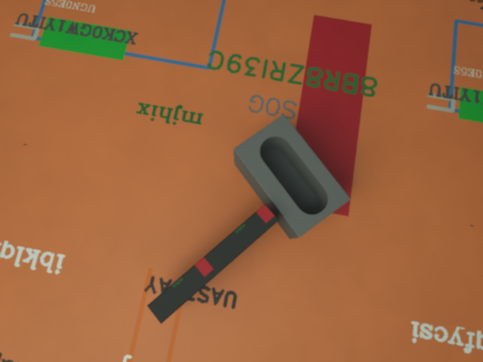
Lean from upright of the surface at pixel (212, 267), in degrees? 90
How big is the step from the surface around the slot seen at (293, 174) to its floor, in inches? 1.2
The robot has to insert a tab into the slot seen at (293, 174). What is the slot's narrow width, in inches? 0.9
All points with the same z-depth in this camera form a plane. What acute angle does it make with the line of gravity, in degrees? 79
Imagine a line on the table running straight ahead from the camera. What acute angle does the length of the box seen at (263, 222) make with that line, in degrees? 47
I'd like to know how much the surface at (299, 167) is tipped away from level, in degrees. 90
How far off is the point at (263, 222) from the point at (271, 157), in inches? 2.7
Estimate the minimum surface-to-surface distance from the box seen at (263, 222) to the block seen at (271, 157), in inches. 0.2
